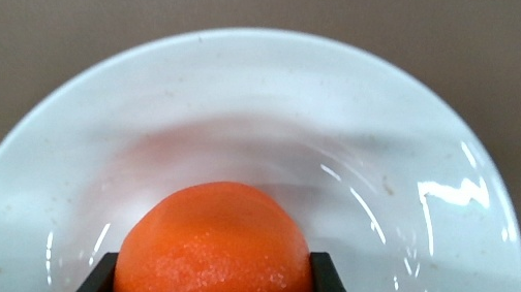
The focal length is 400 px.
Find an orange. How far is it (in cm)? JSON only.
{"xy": [210, 261], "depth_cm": 12.3}
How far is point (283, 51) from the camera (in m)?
0.138
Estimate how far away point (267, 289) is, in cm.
12.3
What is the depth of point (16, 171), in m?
0.151
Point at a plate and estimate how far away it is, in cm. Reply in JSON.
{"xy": [249, 102], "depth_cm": 15.2}
